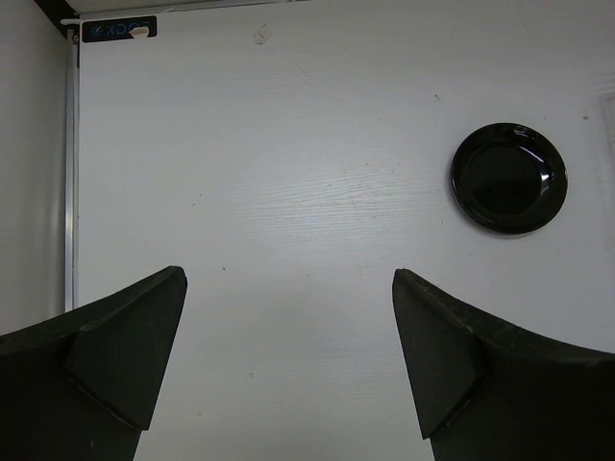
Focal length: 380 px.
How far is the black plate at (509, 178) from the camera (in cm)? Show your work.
Physical size ≈ 14.9 cm
Edge pixels: (456, 152), (561, 204)
Size in the image = √((561 - 456)² + (204 - 152)²) = 117 px
Depth = focal length × physical size / size in the image = 380 × 14.9 / 117 = 48.4 cm
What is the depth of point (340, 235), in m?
0.497
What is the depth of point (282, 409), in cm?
46.5
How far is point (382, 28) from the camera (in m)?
0.541
